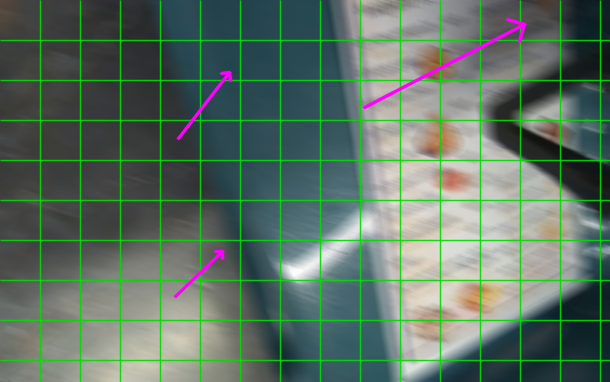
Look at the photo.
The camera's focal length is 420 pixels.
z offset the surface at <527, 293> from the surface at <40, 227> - 3.4 in
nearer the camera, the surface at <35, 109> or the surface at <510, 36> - the surface at <35, 109>
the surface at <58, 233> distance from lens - 6.0 in
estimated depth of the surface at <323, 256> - 7.4 in
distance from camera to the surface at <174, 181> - 6.7 in
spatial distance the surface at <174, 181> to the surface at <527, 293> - 7.6 in
